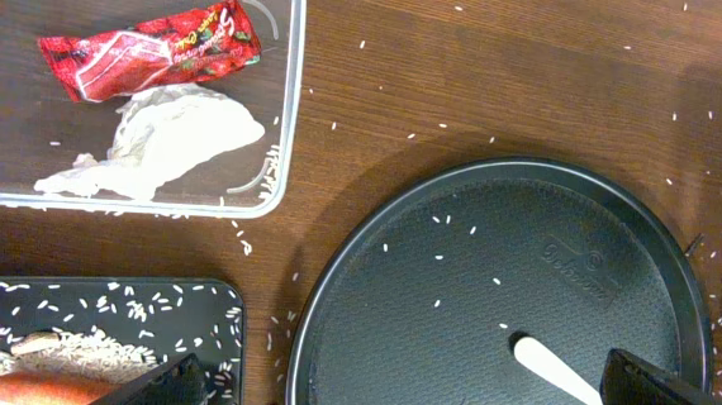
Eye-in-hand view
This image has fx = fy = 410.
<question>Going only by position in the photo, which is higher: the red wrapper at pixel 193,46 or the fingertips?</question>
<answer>The red wrapper at pixel 193,46</answer>
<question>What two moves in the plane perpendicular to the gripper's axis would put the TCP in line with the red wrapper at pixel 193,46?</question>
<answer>Left: 14.9 cm, up: 6.1 cm</answer>
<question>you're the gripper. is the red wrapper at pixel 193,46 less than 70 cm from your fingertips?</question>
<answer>Yes</answer>
